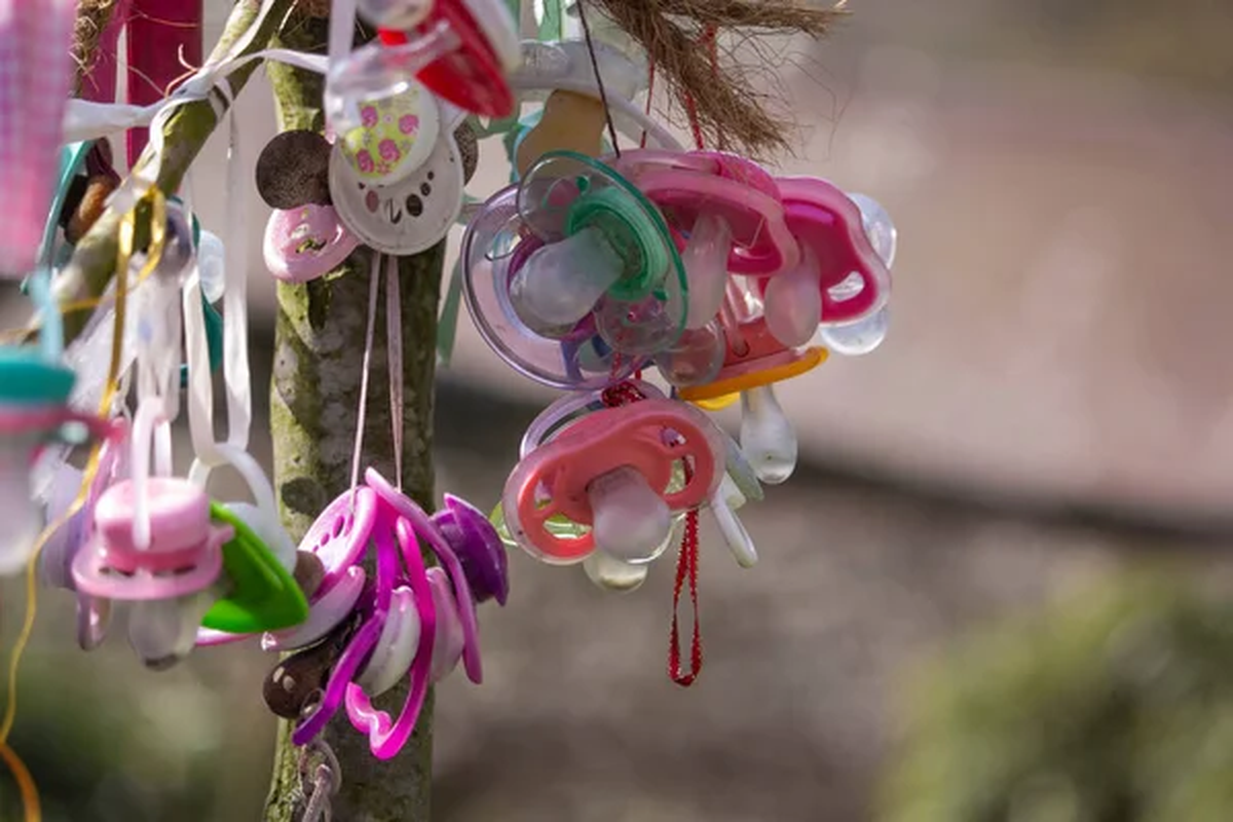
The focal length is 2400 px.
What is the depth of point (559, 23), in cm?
57.9
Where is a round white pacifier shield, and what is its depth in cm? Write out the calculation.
Pixel: (401, 202)
Endpoints: (340, 212), (461, 190)
Size in pixels = √((461 - 340)² + (212 - 190)²) = 123 px
True size ≈ 2.7 cm
Depth = focal length × true size / size in pixels = 2400 × 2.7 / 123 = 52.7 cm
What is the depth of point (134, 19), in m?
0.560
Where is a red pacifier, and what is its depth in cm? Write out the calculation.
Pixel: (615, 481)
Endpoints: (508, 527), (720, 436)
Size in pixels = √((720 - 508)² + (527 - 436)²) = 231 px
True size ≈ 5.0 cm
Depth = focal length × true size / size in pixels = 2400 × 5.0 / 231 = 51.9 cm
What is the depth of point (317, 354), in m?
0.578
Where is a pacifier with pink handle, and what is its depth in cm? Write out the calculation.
Pixel: (155, 549)
Endpoints: (144, 403), (163, 666)
Size in pixels = √((163 - 144)² + (666 - 403)²) = 264 px
True size ≈ 4.8 cm
Depth = focal length × true size / size in pixels = 2400 × 4.8 / 264 = 43.6 cm
